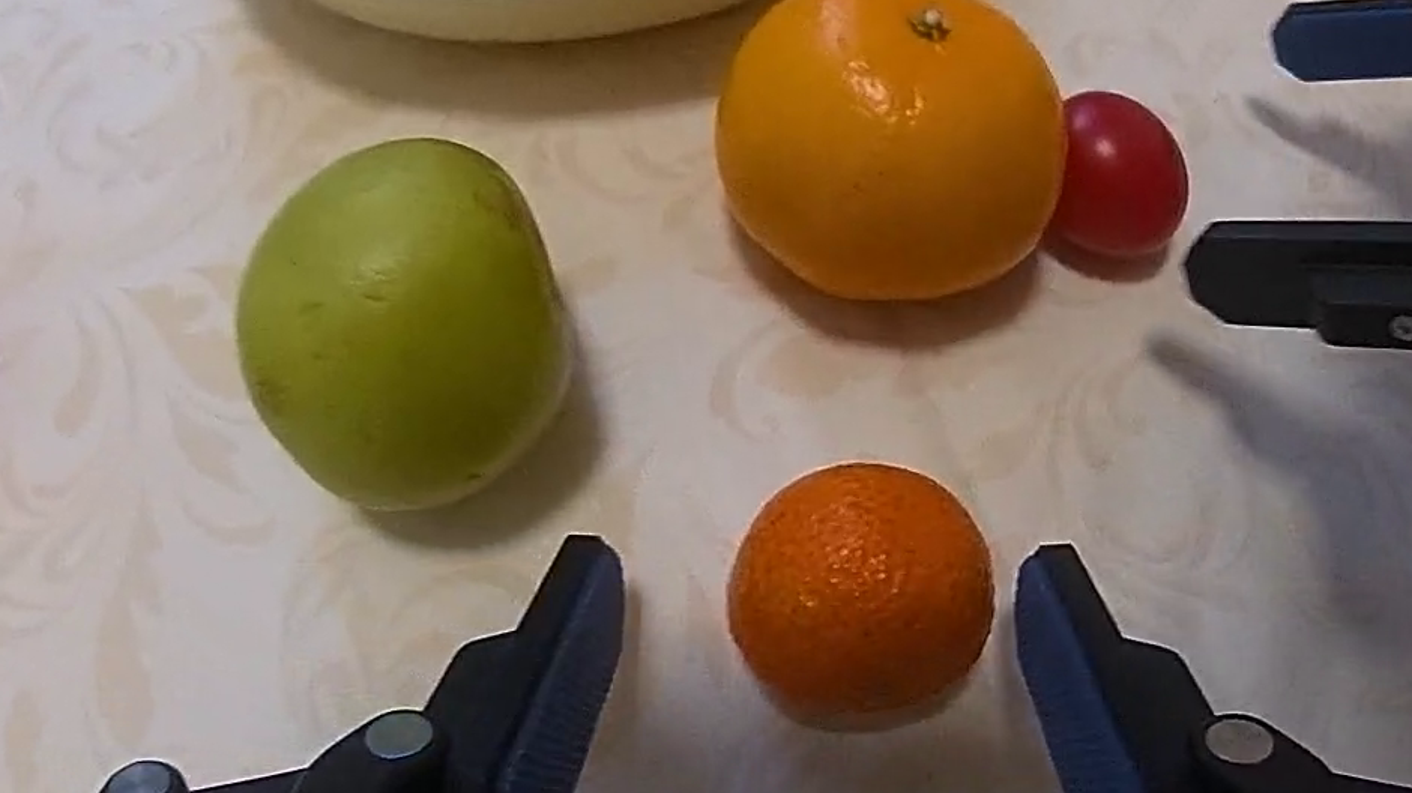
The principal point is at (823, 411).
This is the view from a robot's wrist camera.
[request] From the gripper camera's point of view, where exactly is the small orange mandarin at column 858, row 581? Please answer with x, y, z in cm using the axes x right, y down, z forward.
[reply] [0.4, 3.1, 10.9]
